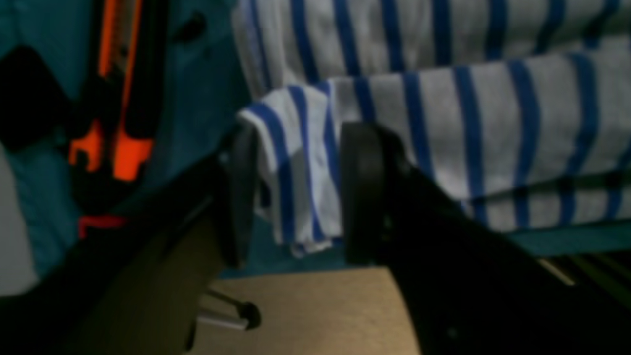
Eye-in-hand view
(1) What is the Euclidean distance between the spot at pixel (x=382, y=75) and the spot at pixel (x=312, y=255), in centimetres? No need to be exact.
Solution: About 10 cm.
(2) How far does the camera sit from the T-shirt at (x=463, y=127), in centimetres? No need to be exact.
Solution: About 15 cm.
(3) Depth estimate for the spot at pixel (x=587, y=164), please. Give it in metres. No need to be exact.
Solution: About 0.15 m.
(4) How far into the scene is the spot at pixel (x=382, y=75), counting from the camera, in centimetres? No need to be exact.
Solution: About 15 cm.
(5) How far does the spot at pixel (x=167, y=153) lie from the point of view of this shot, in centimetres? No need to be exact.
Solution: About 19 cm.
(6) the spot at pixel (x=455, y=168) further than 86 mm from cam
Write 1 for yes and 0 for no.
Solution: 1
